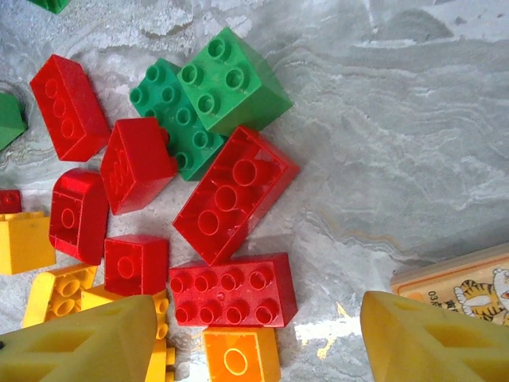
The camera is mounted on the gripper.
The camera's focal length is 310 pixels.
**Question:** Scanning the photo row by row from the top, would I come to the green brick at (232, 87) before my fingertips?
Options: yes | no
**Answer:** yes

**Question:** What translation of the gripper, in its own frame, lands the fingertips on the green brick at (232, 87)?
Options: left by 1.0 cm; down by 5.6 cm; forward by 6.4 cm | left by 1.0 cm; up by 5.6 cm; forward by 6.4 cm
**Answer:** left by 1.0 cm; up by 5.6 cm; forward by 6.4 cm

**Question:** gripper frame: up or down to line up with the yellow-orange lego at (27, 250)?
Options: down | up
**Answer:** down

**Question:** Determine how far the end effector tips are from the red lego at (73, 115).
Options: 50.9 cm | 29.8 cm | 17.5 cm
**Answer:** 17.5 cm

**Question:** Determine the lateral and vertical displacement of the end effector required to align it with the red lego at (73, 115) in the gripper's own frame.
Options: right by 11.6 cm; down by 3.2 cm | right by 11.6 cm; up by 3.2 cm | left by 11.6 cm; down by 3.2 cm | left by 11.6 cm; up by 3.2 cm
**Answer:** left by 11.6 cm; up by 3.2 cm

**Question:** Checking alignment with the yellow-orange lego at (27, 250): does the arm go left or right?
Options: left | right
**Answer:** left

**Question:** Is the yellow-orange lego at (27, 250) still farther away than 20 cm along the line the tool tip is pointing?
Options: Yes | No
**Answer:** No

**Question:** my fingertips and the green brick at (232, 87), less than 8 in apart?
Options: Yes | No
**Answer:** Yes

